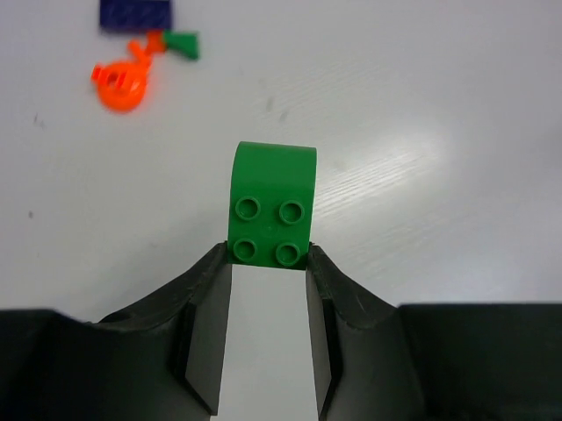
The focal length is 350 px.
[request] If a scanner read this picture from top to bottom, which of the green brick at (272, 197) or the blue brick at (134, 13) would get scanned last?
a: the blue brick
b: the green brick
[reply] b
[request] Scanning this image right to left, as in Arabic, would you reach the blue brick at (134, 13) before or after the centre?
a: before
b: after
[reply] b
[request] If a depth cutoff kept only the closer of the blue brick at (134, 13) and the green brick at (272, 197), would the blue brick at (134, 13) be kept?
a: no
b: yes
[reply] a
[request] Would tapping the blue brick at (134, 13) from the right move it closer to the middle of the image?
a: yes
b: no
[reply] b
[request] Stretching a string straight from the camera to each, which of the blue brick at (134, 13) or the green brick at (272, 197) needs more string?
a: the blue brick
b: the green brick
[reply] a
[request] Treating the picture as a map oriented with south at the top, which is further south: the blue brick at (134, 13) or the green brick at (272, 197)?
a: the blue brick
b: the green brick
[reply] a
